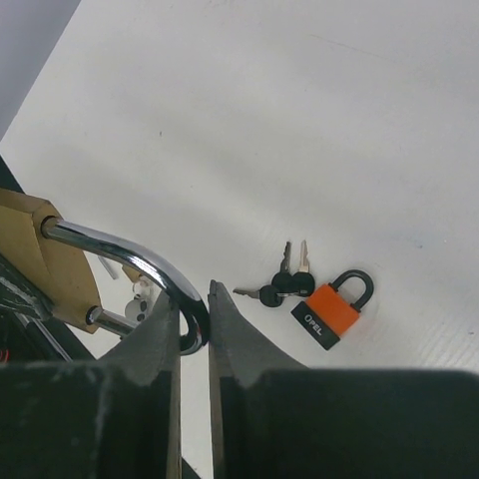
Query: gripper has to go left to reach the key at (303, 283)?
Result: No.
Query: Measure the sideways offset of the padlock at (325, 314) from the jaws. In m, please.
Result: 0.111 right
Query: Is the padlock at (325, 314) still farther away than 0.039 m along the line the tool tip is pointing?
Result: Yes.
